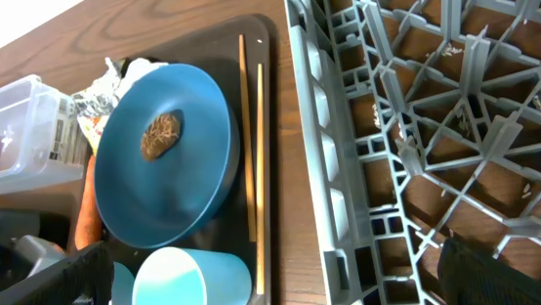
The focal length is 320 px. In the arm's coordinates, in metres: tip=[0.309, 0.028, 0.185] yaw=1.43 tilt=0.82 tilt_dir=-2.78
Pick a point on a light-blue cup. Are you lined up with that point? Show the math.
Light-blue cup: pixel (210, 298)
Going straight down, the gripper lands at: (385, 250)
Error right in the image ≈ -0.115 m
Error up in the image ≈ -0.036 m
Image right, in the arm's axes = (cos(yaw), sin(yaw)) = (cos(1.43), sin(1.43)) = (0.140, 0.990)
Image up, in the arm's axes = (-sin(yaw), cos(yaw)) = (-0.990, 0.140)
Move = error right × image right + error up × image up = -0.115 × (0.140, 0.990) + (-0.036) × (-0.990, 0.140) = (0.020, -0.119) m
Goal = tip + move = (0.309, 0.028) + (0.020, -0.119) = (0.329, -0.091) m
Distance to move = √(0.020² + (-0.119)²) = 0.121 m
Lined up (within 0.02 m)? 0.121 ≥ 0.02, so no
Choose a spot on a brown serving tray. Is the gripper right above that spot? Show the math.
Brown serving tray: pixel (206, 49)
Going straight down, the gripper lands at: (385, 250)
Error right in the image ≈ -0.203 m
Error up in the image ≈ 0.244 m
Image right, in the arm's axes = (cos(yaw), sin(yaw)) = (cos(1.43), sin(1.43)) = (0.140, 0.990)
Image up, in the arm's axes = (-sin(yaw), cos(yaw)) = (-0.990, 0.140)
Move = error right × image right + error up × image up = -0.203 × (0.140, 0.990) + 0.244 × (-0.990, 0.140) = (-0.270, -0.167) m
Goal = tip + move = (0.309, 0.028) + (-0.270, -0.167) = (0.039, -0.139) m
Distance to move = √((-0.270)² + (-0.167)²) = 0.317 m
Lined up (within 0.02 m)? 0.317 ≥ 0.02, so no
